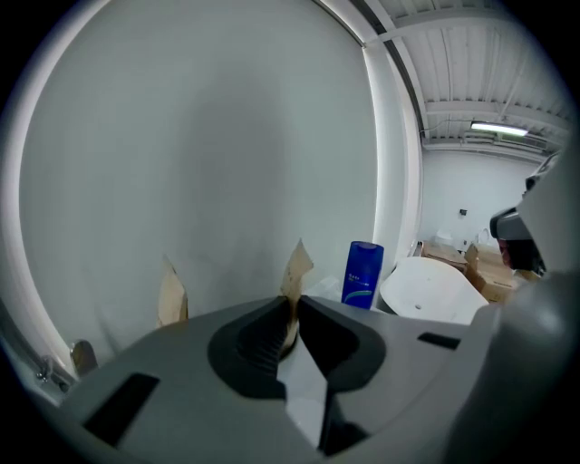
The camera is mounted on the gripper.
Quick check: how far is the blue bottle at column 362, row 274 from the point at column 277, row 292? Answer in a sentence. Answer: My estimate is 28.5 centimetres.
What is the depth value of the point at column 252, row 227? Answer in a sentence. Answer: The camera is 31.1 centimetres from the point at column 252, row 227.
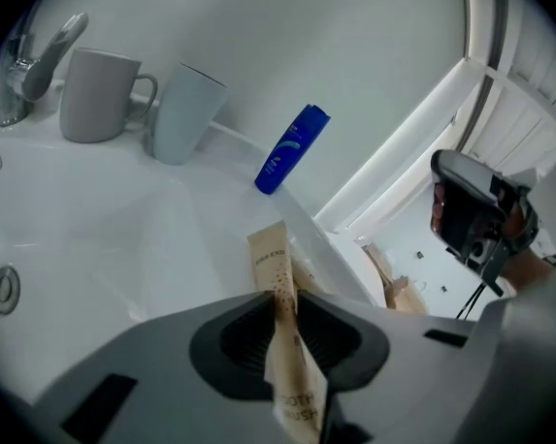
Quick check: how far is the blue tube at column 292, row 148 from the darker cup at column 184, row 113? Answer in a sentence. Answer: My estimate is 16.5 centimetres.
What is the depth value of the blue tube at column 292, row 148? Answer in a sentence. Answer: The camera is 23.1 centimetres from the blue tube at column 292, row 148.
